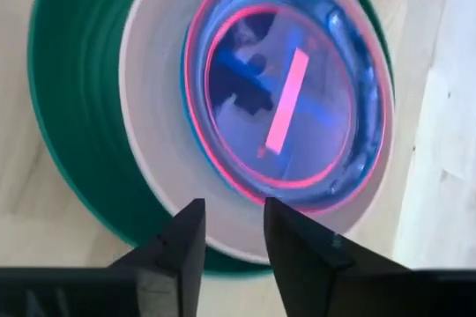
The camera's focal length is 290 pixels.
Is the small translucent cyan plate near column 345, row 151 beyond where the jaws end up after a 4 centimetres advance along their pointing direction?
yes
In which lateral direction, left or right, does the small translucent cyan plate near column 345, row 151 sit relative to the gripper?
right
